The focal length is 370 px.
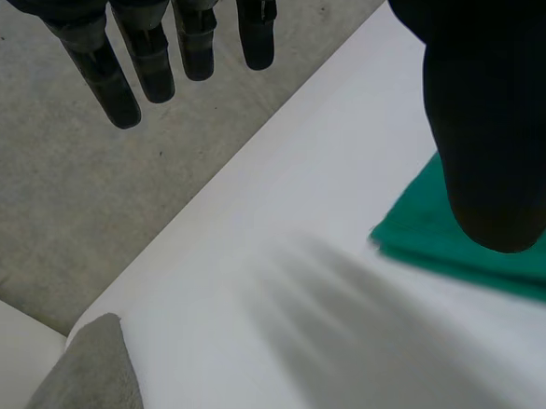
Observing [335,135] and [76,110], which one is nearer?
[335,135]

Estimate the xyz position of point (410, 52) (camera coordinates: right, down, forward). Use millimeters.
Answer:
(183, -204, 491)

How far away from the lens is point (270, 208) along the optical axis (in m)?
0.44

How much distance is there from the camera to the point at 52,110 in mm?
573

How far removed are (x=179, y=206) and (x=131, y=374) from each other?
1.181 ft

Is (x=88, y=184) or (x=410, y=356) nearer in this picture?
(x=410, y=356)

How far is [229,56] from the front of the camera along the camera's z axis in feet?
2.19

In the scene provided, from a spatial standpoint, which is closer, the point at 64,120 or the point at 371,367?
the point at 371,367

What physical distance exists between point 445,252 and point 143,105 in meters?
0.55

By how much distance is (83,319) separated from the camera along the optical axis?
0.64 metres

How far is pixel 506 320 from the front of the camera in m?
0.19

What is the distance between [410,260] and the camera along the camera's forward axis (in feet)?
0.83

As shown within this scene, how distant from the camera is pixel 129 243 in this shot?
2.190 ft

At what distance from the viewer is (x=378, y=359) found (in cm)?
21.8

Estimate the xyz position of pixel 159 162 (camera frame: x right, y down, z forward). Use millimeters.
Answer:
(-205, -75, 657)

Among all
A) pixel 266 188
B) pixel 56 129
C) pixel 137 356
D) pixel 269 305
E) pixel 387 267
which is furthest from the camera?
pixel 56 129

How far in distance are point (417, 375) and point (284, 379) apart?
0.311 feet

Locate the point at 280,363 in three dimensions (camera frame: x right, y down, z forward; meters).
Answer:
(0.005, 0.117, 0.265)

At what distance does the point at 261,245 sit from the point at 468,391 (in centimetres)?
24.9

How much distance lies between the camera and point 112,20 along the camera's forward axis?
0.58 m

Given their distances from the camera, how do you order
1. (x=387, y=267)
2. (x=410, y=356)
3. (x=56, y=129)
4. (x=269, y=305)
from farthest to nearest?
(x=56, y=129)
(x=269, y=305)
(x=387, y=267)
(x=410, y=356)

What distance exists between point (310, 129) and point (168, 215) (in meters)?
0.32

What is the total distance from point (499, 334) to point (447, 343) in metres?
0.03
